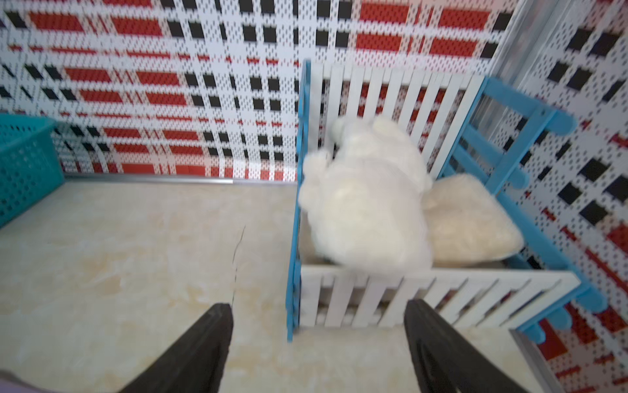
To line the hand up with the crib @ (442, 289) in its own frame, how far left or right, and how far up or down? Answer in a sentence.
It's 5.3 in to the right and 3.9 in down.

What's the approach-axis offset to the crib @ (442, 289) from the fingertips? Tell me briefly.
About 4.1 in along the axis.

